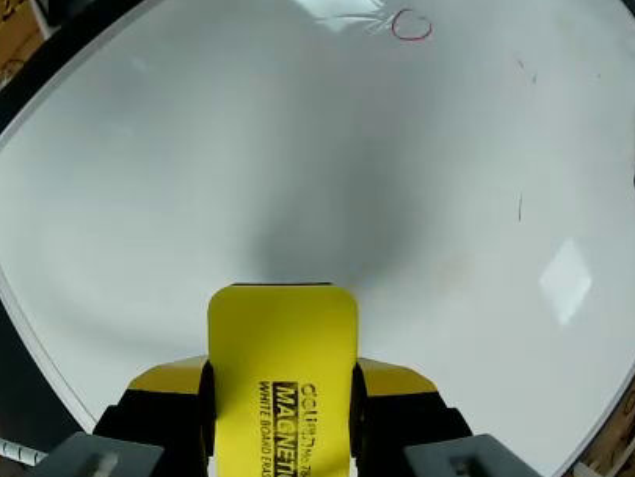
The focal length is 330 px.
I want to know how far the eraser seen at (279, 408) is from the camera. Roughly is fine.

Estimated at 9 cm.

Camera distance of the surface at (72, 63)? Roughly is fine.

Roughly 18 cm from the viewpoint.

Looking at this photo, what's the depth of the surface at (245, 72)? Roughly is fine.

Depth: 19 cm.

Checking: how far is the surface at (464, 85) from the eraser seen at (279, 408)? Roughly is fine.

My estimate is 23 cm.

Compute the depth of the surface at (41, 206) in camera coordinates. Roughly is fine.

Looks like 18 cm.

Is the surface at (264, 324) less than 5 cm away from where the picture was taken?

No.

